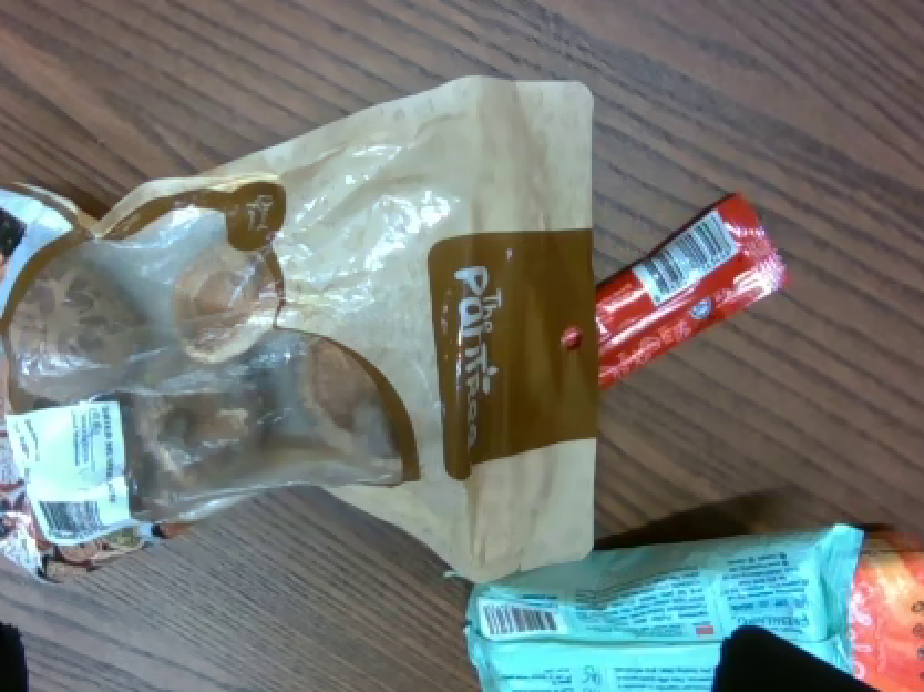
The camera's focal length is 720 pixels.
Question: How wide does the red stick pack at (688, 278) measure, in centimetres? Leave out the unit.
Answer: 3.1

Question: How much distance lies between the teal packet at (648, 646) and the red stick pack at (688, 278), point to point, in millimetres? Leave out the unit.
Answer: 121

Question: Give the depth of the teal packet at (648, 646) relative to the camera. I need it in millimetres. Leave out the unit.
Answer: 236

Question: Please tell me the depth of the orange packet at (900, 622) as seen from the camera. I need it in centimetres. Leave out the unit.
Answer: 23.9

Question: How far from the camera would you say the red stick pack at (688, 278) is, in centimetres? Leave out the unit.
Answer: 23.1

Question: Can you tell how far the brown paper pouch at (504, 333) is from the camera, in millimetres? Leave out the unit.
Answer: 214

